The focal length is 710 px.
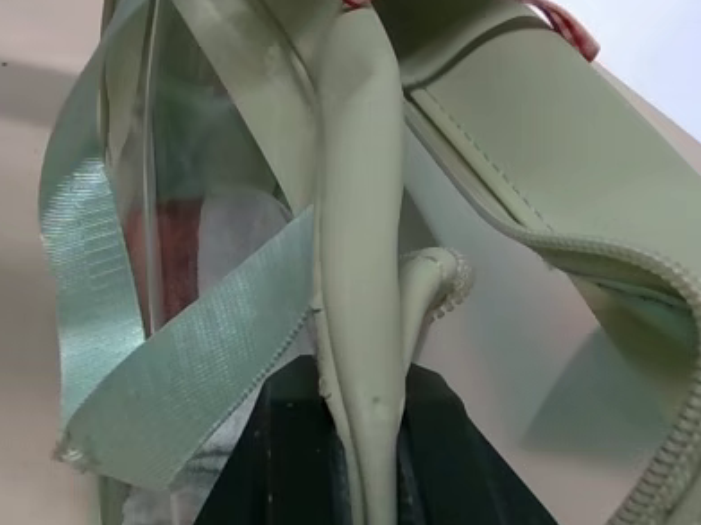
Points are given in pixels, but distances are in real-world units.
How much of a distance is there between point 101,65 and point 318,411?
13.7cm

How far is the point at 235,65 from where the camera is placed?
0.14m

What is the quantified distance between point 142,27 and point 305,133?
7.3 centimetres

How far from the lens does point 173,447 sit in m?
0.11

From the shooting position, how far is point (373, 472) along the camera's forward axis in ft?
0.22

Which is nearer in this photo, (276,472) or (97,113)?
(276,472)

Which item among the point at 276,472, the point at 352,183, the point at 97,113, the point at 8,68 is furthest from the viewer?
the point at 8,68

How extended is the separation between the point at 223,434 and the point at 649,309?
65 mm

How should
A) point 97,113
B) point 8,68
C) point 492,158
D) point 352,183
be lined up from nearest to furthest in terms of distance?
point 352,183
point 492,158
point 97,113
point 8,68

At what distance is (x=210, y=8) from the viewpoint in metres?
0.15

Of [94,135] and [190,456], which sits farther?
[94,135]

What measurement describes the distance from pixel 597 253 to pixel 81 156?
0.14 metres

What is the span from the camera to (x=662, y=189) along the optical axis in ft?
0.35

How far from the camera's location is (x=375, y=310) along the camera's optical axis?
0.260 ft

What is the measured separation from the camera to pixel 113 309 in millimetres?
172

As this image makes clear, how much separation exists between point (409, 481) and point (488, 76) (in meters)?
0.08

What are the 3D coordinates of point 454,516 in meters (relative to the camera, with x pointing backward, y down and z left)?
(-0.062, 0.022, -0.009)

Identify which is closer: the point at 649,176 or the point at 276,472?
the point at 276,472

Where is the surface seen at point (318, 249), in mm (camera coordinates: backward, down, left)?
(-90, -2, 4)

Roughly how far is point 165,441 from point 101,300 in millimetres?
75

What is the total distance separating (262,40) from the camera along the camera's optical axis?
13.4 centimetres

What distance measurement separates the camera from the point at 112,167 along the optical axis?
18.4 centimetres

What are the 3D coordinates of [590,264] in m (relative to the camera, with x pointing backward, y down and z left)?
(-0.097, 0.000, -0.031)
